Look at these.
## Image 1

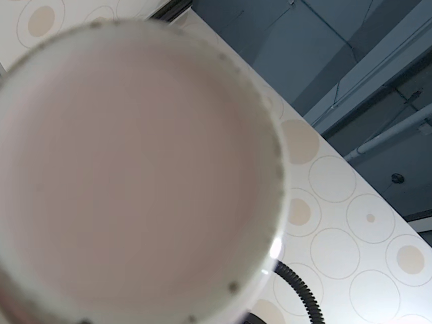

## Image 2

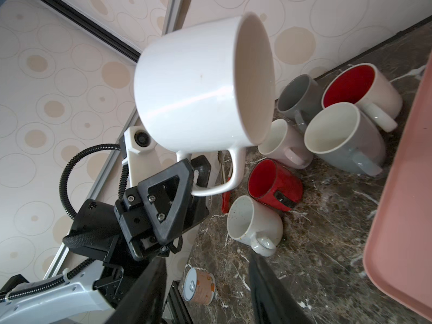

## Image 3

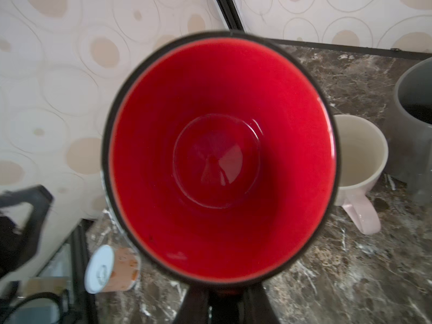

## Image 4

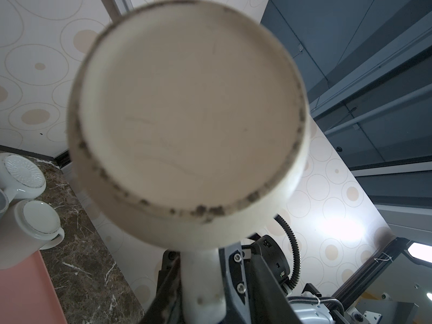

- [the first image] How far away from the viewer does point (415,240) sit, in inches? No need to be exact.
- 34 inches.
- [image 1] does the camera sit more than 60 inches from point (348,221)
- No.
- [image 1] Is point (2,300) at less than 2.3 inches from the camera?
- Yes.
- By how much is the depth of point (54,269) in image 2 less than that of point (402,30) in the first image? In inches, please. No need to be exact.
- 75 inches.
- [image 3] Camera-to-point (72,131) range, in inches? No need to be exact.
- 18 inches.
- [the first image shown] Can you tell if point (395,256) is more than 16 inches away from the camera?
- Yes.
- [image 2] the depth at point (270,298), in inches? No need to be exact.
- 3 inches.
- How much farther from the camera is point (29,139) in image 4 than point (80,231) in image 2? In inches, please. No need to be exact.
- 12 inches.
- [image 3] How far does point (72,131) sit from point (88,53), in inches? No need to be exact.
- 7 inches.
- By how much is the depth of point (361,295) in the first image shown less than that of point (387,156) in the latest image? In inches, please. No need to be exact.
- 72 inches.
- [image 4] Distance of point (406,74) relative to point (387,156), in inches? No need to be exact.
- 44 inches.
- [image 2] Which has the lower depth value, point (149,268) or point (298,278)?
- Point (149,268).
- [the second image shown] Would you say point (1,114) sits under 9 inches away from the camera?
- No.
